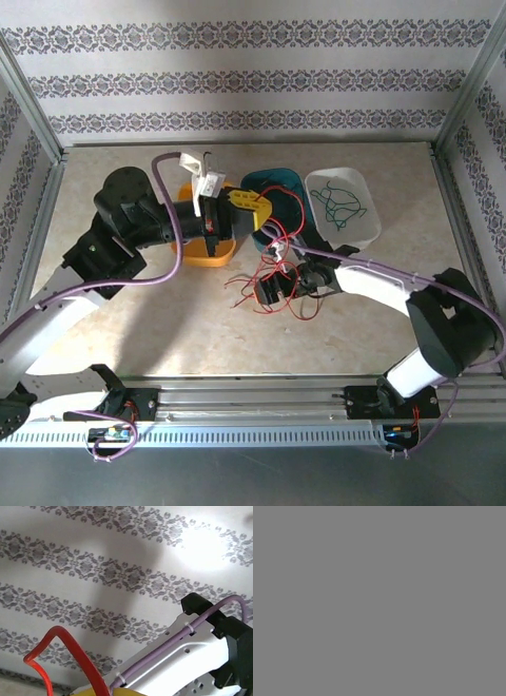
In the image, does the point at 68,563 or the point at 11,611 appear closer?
the point at 68,563

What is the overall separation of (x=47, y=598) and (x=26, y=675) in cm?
25.5

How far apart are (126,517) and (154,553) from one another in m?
0.105

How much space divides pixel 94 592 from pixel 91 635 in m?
0.125

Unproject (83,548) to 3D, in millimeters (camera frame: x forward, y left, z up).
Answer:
(662, 100, 124)

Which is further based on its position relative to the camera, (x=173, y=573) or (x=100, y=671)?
(x=100, y=671)

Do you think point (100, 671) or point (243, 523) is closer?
point (243, 523)

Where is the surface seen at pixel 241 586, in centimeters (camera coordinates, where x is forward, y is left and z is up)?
(69.6, -27.4, 3.5)

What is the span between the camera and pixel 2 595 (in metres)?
0.711

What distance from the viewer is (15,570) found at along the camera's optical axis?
685 mm

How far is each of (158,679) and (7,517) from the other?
0.529 metres

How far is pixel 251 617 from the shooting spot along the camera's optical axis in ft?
2.387

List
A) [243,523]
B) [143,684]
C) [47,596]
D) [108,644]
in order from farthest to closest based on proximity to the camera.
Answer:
[108,644], [47,596], [243,523], [143,684]

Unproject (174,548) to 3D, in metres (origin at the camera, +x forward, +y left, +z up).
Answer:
(0.661, -0.110, 0.122)

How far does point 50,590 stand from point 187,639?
18.32 inches

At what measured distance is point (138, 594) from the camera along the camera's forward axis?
2.316ft

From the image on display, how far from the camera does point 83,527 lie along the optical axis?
645 mm

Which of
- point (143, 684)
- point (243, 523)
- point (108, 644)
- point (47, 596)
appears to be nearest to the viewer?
point (143, 684)

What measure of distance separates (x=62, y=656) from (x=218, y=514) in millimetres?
530

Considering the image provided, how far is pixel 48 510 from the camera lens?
2.067 feet

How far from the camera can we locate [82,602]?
716mm

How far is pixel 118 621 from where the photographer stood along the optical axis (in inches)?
28.92

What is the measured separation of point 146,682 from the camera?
305 millimetres
